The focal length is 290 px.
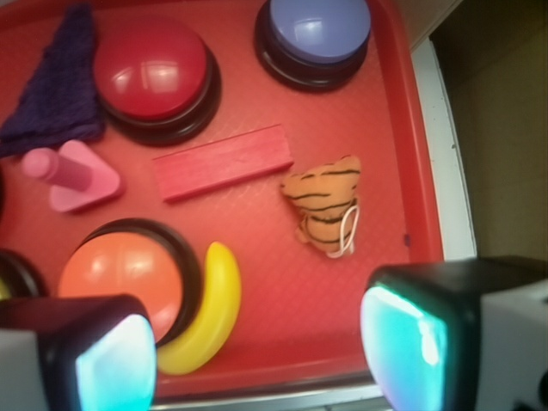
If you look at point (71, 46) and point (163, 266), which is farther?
point (71, 46)

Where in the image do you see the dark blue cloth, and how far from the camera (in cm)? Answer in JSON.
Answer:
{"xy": [55, 86], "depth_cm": 17.7}

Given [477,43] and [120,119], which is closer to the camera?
[120,119]

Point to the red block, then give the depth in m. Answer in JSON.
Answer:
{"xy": [222, 161], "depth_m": 0.187}

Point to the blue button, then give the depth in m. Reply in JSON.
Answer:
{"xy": [315, 38], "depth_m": 0.187}

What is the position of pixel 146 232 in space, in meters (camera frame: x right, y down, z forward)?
(-0.076, 0.016, 0.164)

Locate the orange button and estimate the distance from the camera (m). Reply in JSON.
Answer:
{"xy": [127, 266], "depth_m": 0.154}

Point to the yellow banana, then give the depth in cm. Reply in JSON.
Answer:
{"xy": [210, 310], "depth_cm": 17.0}

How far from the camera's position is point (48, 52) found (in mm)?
178

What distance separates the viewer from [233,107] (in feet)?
0.68

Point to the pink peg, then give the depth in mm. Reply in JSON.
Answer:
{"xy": [70, 175], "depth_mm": 155}

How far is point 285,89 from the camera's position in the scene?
0.21m

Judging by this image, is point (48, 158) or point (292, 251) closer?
point (48, 158)

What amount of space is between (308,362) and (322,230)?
9.0cm

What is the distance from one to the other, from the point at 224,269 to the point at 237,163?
0.07 m

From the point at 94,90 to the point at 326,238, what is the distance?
0.18m

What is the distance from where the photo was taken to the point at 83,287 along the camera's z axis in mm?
150

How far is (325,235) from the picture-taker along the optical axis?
0.586 ft

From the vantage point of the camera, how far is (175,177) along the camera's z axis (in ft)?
0.59

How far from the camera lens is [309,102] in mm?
216

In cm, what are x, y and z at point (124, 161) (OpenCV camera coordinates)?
(-10.5, -3.1, 19.2)

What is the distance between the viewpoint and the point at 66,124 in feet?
0.58

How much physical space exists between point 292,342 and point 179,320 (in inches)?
3.21
